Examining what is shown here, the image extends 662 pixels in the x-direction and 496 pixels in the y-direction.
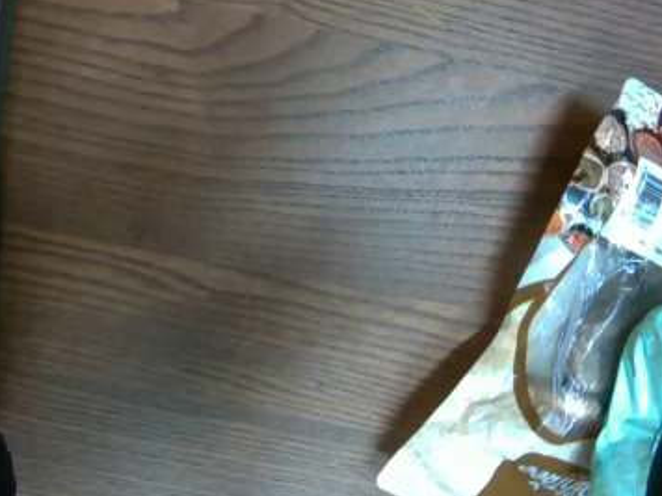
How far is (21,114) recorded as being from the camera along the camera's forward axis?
0.937 feet

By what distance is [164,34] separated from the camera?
28.5 centimetres

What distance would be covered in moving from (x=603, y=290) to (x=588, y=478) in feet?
0.30

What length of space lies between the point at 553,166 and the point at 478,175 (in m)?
0.04

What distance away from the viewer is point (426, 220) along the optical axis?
303 millimetres

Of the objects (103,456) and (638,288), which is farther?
(103,456)

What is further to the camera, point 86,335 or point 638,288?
point 86,335

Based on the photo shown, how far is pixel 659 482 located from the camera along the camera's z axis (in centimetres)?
8.9

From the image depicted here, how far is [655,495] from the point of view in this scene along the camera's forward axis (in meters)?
0.09

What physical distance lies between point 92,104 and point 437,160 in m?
0.17

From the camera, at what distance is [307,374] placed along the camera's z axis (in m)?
0.31

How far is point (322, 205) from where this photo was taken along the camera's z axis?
29.9 centimetres

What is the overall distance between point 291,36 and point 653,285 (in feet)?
0.68

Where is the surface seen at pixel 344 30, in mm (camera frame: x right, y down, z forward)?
(7, -104, 289)

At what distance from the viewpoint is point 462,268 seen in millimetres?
308

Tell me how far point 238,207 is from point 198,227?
0.074 feet

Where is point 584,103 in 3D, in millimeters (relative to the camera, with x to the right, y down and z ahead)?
(126, -72, 301)

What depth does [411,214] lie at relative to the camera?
302 millimetres

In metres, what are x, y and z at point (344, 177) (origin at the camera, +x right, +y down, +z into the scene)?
(0.007, -0.035, 0.298)

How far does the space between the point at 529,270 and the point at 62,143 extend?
23.2cm
